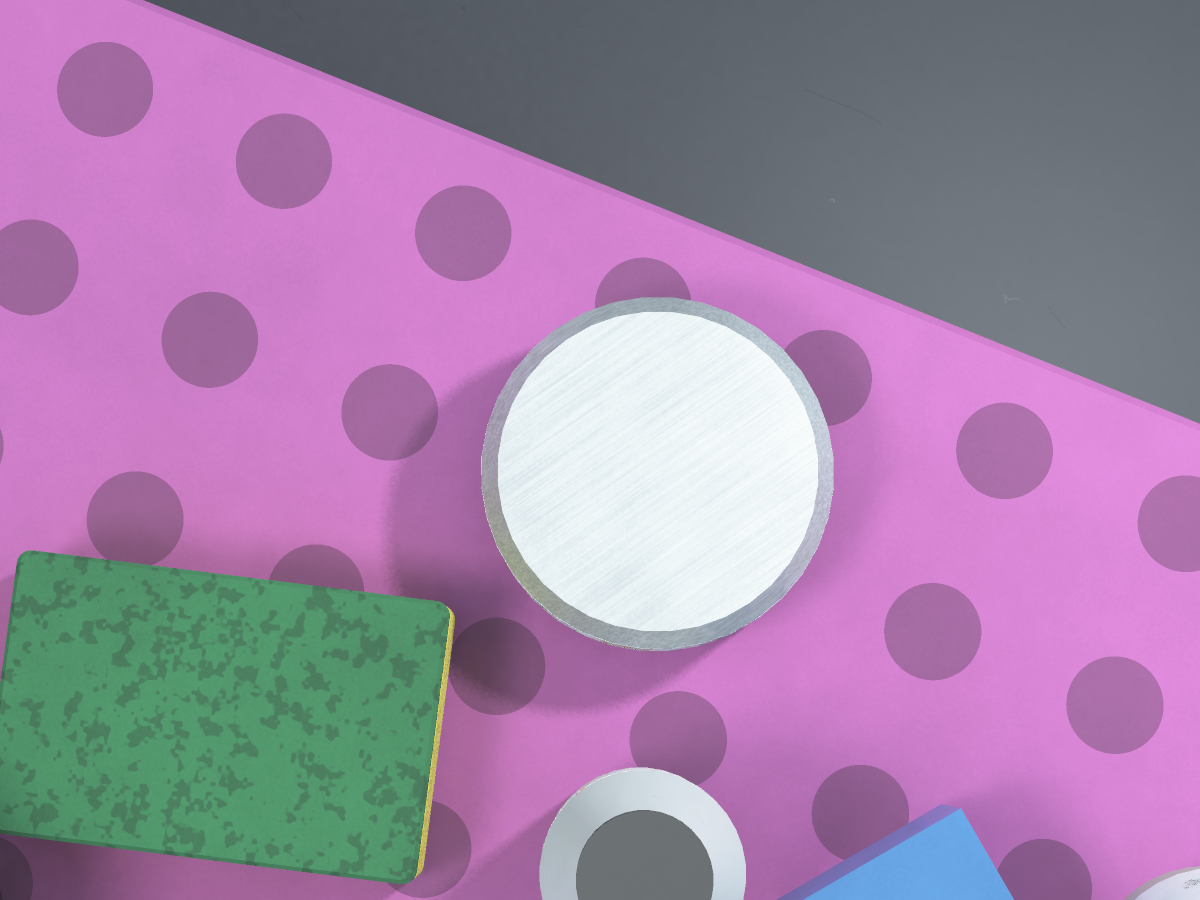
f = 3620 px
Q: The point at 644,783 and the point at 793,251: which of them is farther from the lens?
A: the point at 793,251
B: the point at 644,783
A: A
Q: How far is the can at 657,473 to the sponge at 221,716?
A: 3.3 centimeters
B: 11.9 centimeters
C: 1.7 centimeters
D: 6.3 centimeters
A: B
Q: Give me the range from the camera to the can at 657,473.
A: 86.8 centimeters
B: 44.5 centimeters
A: A
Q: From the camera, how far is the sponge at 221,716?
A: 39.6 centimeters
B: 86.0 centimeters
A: B
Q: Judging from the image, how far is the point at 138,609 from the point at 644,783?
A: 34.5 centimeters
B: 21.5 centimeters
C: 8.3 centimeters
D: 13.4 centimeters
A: D
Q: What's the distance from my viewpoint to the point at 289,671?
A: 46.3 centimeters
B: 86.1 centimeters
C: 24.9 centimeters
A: B
